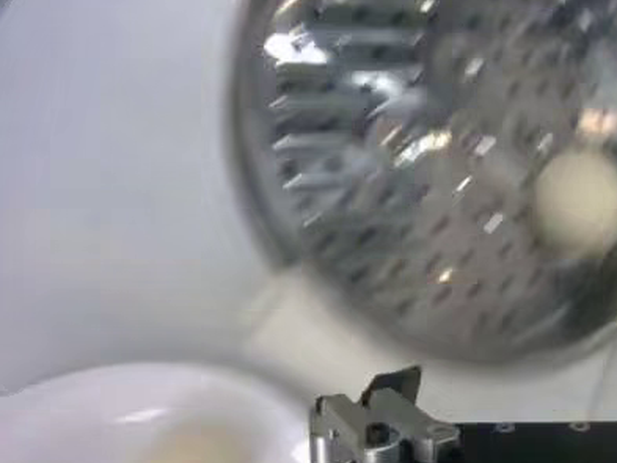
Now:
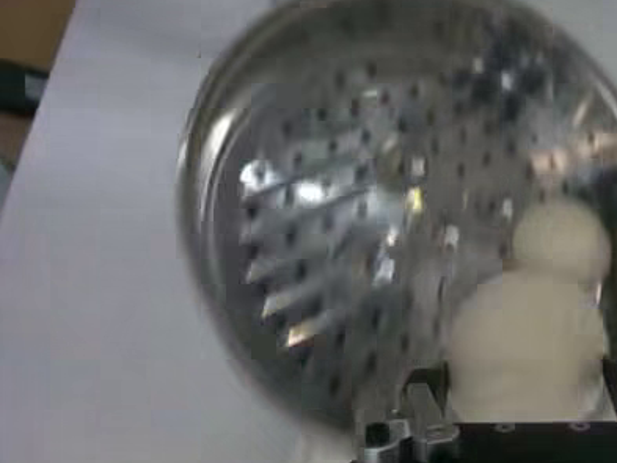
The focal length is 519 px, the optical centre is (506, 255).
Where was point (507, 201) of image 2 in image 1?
[548, 137]
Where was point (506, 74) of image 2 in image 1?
[588, 11]
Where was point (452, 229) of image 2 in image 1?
[488, 141]
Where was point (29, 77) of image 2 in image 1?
out of view
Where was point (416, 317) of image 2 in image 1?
[425, 213]
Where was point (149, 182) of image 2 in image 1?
out of view
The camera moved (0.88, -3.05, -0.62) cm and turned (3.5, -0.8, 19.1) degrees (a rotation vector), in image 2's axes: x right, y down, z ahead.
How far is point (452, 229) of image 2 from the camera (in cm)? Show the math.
Same point in image 1: (488, 141)
Lens distortion: small
Without the rotation = (488, 141) rotated by (-3.5, 0.8, -19.1) degrees = (465, 184)
Disparity in y = 184 - 229 = -45 px
Pixels from centre = 184 - 255 = -71 px
Depth = (focal length × move down - pixels from centre × move ahead) / disparity = (519 × (-3.05) - (-71) × (-0.62)) / (-45) = (-1582.95 - 44.02) / (-45) = -1626.97 / (-45) = 36.2 cm
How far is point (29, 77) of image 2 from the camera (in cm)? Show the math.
Same point in image 1: out of view, so can't triangulate
Depth by eye ≈ 102.6 cm
